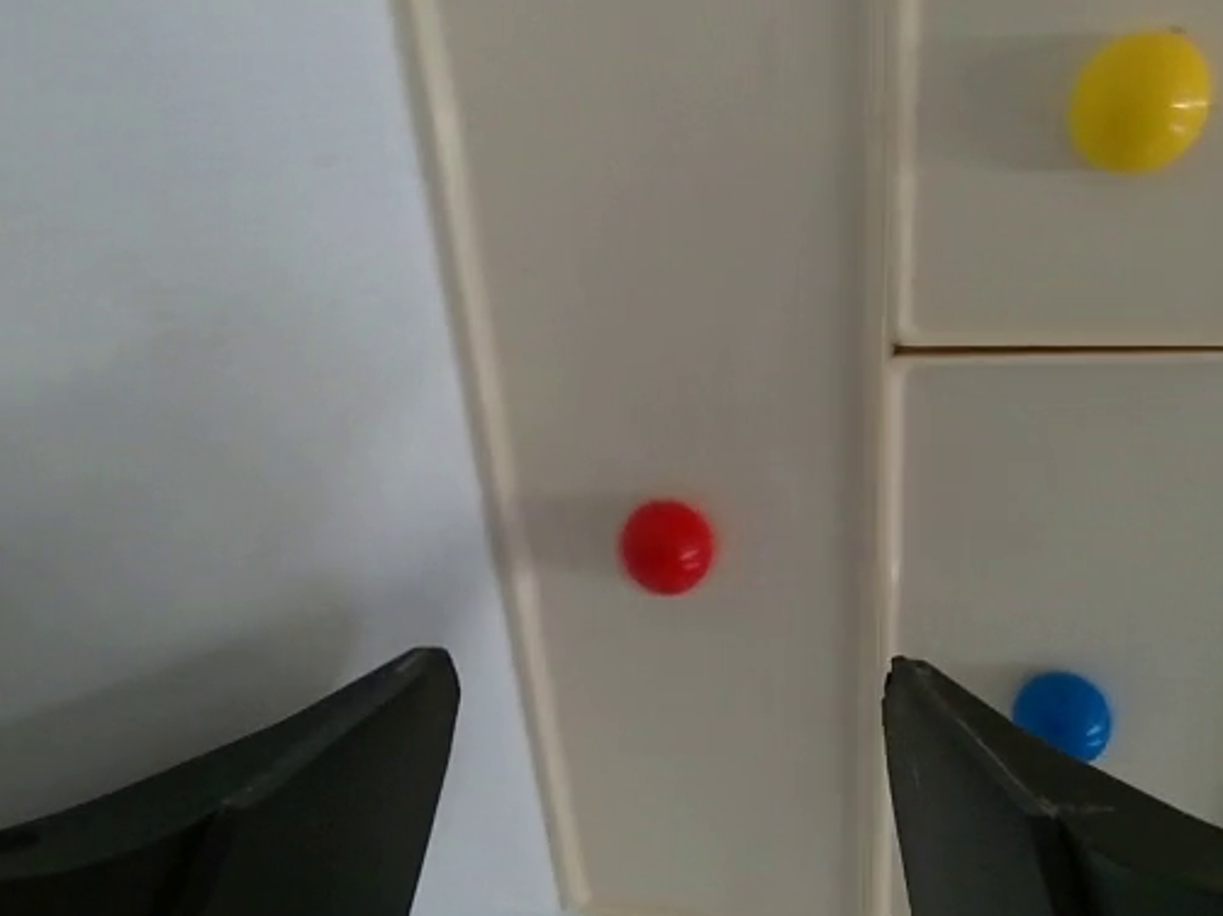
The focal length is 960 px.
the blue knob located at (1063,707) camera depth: 19.2 centimetres
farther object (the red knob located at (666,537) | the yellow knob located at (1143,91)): the red knob
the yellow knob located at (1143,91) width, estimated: 2.0 centimetres
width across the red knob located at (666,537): 1.9 centimetres
